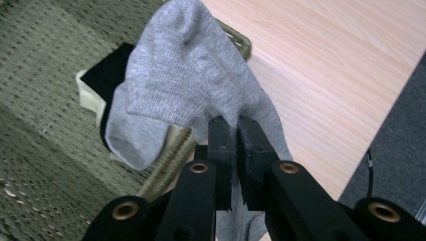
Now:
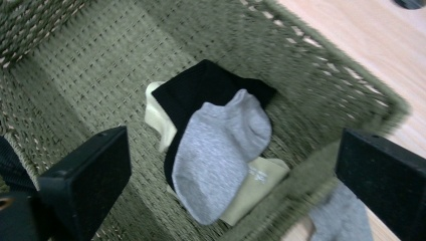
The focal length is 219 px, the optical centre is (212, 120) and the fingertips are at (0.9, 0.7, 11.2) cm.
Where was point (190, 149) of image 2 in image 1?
[120, 116]
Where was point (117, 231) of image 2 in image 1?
[73, 205]
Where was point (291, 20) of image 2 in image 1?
out of view
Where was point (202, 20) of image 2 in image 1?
[117, 11]
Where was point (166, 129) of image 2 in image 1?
[99, 106]
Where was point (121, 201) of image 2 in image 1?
[72, 179]
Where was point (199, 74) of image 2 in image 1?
[120, 56]
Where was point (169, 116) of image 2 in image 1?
[99, 95]
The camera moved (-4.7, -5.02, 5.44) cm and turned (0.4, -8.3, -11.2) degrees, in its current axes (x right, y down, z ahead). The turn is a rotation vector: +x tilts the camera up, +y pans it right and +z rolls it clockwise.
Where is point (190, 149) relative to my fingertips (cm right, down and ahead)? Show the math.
Match in image 1: (120, 116)
Lens distortion: small
With the camera's turn undone = (120, 116) rotated by (-0.4, 8.3, 11.2) degrees = (157, 104)
Disparity in y = 104 - 149 = -45 px
Pixels from centre = 104 - 120 = -16 px
Depth = (focal length * move down - pixels from centre * move ahead) / disparity = (219 * (-5.02) - (-16) * 5.44) / (-45) = (-1099.38 - (-87.04)) / (-45) = -1012.34 / (-45) = 22.5 cm
Right of the camera = (x - centre x) * depth / focal length = (190 - 212) * 22.5 / 219 = -2.3 cm
Down from the camera = (y - centre y) * depth / focal length = (149 - 120) * 22.5 / 219 = 3.0 cm
From the fingertips = (right, down, depth) - fingertips = (-2.3, 3.0, 22.5) - (0.9, 0.7, 11.2) = (-3.2, 2.3, 11.3) cm
Between the fingers? no
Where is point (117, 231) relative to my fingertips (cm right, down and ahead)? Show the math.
Match in image 1: (73, 205)
Lens distortion: small
With the camera's turn undone = (73, 205) rotated by (-0.4, 8.3, 11.2) degrees = (101, 176)
Disparity in y = 176 - 231 = -55 px
Pixels from centre = 176 - 120 = 56 px
Depth = (focal length * move down - pixels from centre * move ahead) / disparity = (219 * (-5.02) - 56 * 5.44) / (-55) = (-1099.38 - 304.64) / (-55) = -1404.02 / (-55) = 25.5 cm
Right of the camera ≈ -11.2 cm
Down from the camera ≈ 13.1 cm
From the fingertips = (right, down, depth) - fingertips = (-11.2, 13.1, 25.5) - (0.9, 0.7, 11.2) = (-12.1, 12.4, 14.3) cm
Between the fingers? no
